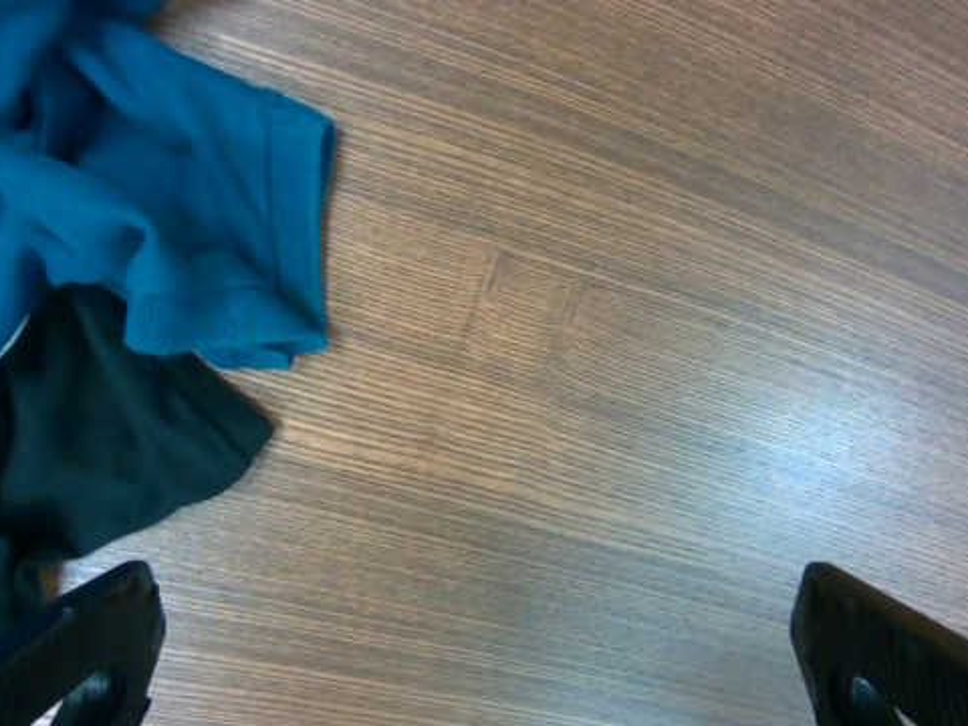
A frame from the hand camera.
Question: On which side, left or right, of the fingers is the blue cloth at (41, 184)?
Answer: Left.

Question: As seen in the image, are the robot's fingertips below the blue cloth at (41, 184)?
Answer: Yes.

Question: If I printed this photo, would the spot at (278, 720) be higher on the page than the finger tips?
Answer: No.

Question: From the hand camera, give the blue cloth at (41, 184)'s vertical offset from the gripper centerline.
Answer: Up 3.9 centimeters.

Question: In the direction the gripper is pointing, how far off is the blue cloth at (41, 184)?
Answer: 10.9 centimeters.

